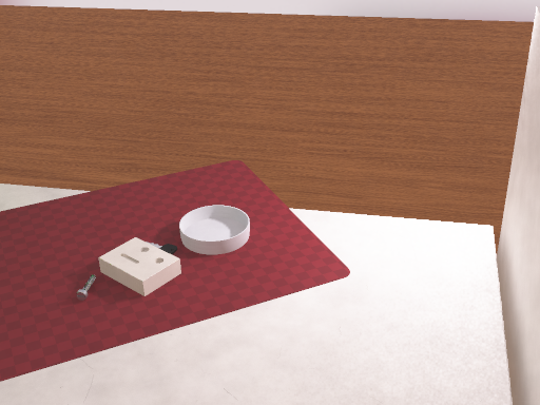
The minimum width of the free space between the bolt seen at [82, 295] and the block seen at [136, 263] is 1.8 cm.
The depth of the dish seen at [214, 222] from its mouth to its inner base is 2.2 cm.
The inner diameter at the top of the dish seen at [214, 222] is 10.4 cm.
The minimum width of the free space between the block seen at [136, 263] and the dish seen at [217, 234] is 4.9 cm.
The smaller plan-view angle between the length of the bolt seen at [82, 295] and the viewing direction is 10°.
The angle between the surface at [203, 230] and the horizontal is 0°.
